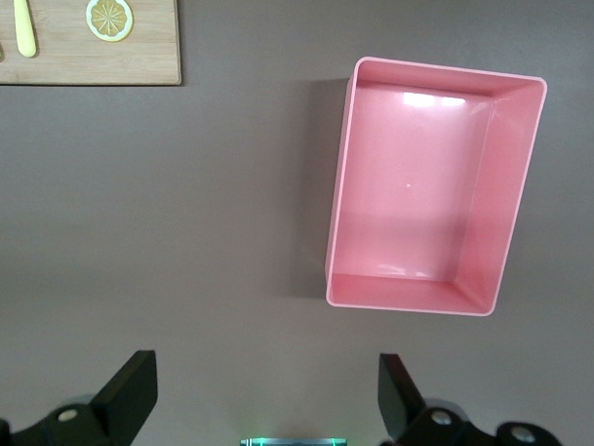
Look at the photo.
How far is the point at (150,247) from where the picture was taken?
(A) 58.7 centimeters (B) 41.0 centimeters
A
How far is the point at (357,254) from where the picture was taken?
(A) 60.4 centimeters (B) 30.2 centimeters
A
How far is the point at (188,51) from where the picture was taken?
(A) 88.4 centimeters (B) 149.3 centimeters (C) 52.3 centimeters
C
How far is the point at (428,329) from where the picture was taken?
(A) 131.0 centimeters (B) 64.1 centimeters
B
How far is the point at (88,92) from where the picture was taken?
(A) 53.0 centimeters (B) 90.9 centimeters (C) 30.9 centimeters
A
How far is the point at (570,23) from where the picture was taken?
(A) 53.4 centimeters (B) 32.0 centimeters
A
